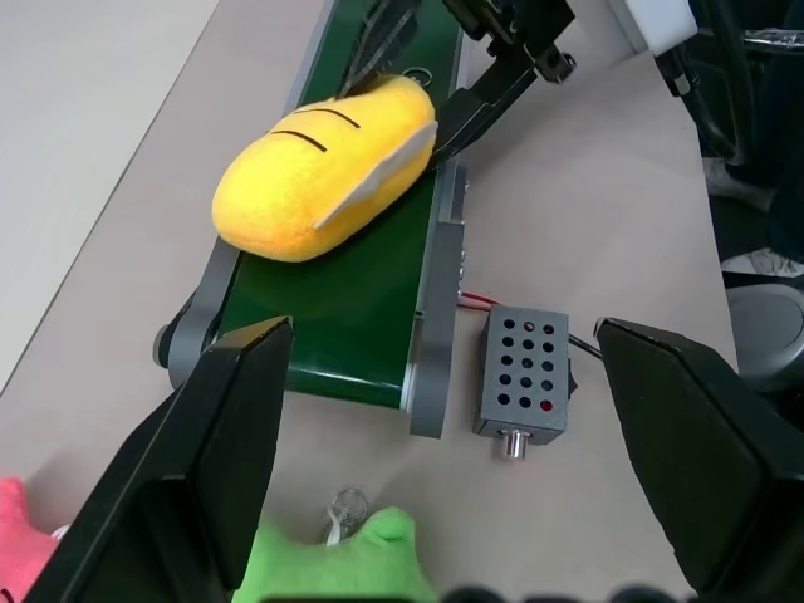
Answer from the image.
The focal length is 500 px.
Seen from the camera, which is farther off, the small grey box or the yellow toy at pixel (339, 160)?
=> the small grey box
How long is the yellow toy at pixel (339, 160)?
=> approximately 0.107 metres
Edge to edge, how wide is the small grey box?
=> approximately 0.039 metres
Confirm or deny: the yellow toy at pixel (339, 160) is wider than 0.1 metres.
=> no
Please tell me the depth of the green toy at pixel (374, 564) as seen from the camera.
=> approximately 0.187 metres
